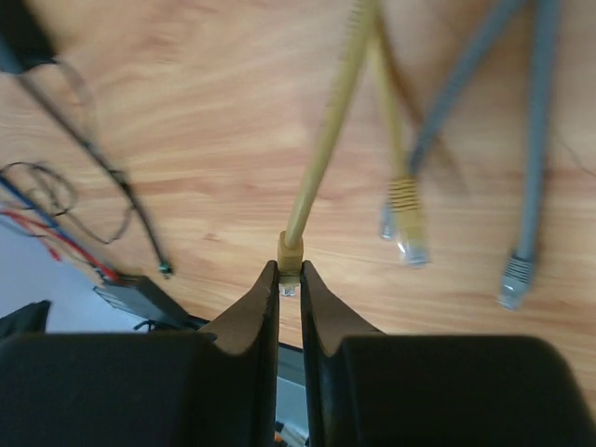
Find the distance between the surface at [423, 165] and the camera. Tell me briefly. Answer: 17.1 cm from the camera.
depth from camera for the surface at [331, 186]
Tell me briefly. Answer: Roughly 21.2 cm.
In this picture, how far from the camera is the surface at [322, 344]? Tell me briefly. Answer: 6.9 cm.
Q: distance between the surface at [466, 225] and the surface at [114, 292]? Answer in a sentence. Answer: I get 62.6 cm.
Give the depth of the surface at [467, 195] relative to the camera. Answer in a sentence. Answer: The surface at [467, 195] sits about 17.1 cm away.
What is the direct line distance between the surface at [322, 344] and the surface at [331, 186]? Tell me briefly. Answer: About 15.1 cm apart.
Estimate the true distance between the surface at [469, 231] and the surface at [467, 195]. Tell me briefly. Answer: approx 2.5 cm
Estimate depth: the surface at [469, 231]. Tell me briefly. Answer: Close to 18.6 cm.
